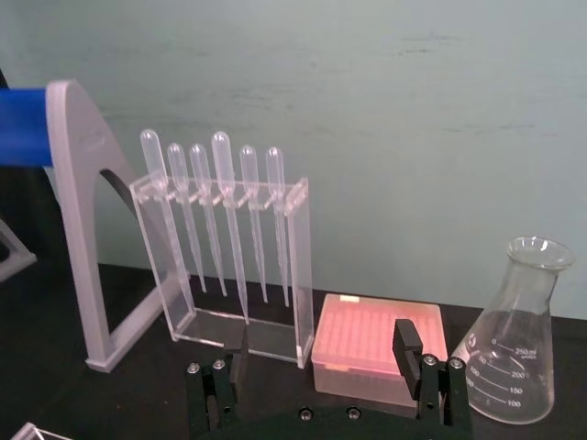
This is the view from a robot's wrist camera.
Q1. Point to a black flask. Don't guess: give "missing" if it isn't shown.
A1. missing

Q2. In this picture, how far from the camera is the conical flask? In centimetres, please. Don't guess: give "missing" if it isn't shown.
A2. The depth is 28.1cm.

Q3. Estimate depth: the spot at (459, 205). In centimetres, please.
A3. It's roughly 67.9cm from the lens.

